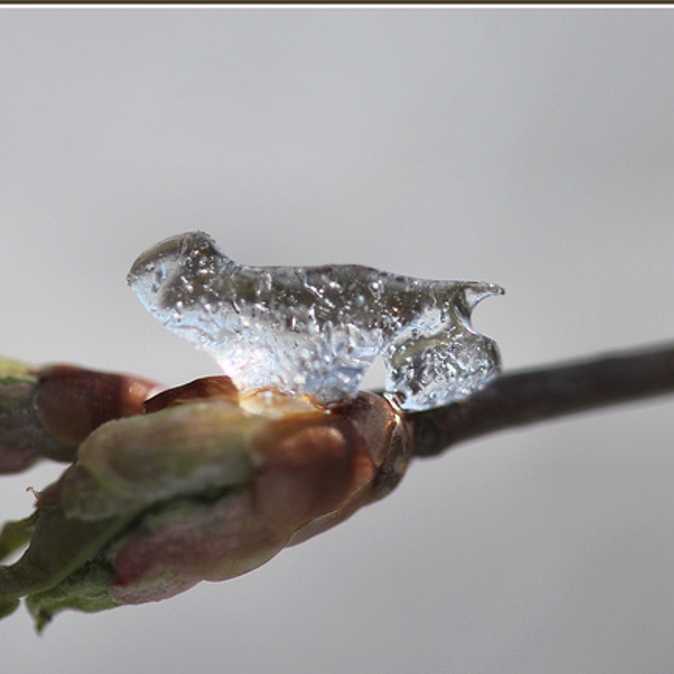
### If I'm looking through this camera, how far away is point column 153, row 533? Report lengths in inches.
Roughly 2.3 inches from the viewpoint.

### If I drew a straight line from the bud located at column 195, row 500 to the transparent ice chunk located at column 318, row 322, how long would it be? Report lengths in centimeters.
It's about 0.8 centimeters.

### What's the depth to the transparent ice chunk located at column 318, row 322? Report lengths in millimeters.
It's roughly 60 millimeters from the lens.

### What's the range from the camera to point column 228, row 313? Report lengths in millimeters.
Roughly 61 millimeters.

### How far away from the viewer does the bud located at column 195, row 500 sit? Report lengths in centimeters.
Around 5.7 centimeters.

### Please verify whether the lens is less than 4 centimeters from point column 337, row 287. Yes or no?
No.

